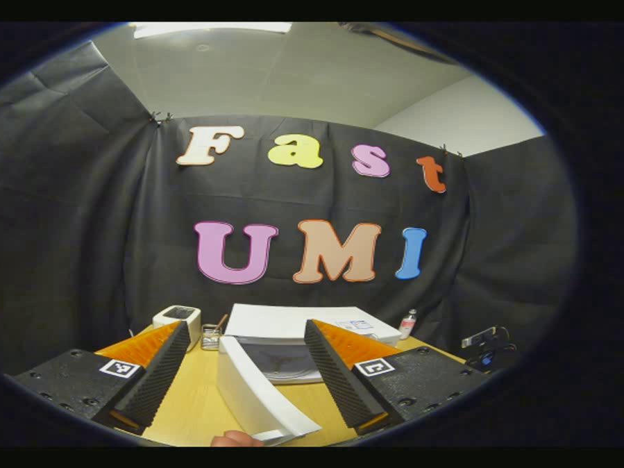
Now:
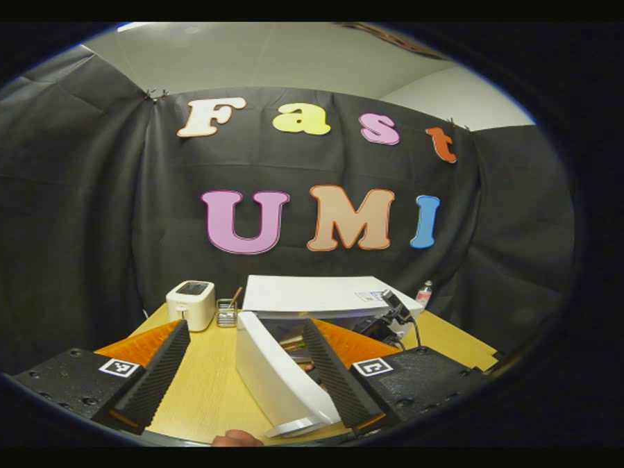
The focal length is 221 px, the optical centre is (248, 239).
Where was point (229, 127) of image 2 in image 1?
[226, 157]
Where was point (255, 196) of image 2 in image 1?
[245, 228]
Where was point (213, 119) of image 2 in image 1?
[211, 148]
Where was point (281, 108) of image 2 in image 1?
[277, 139]
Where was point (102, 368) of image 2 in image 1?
on the gripper
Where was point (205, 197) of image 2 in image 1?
[197, 227]
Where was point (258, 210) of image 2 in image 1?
[247, 242]
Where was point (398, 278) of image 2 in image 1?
[381, 309]
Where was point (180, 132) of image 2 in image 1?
[179, 159]
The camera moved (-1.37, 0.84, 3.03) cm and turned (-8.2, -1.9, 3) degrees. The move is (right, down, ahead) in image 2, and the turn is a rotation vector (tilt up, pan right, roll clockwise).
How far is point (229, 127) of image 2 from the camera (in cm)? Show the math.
Same point in image 1: (226, 157)
Lens distortion: too large to triangulate
Depth ≈ 74.7 cm
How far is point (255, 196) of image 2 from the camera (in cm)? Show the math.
Same point in image 1: (245, 228)
Lens distortion: too large to triangulate
Depth ≈ 78.5 cm
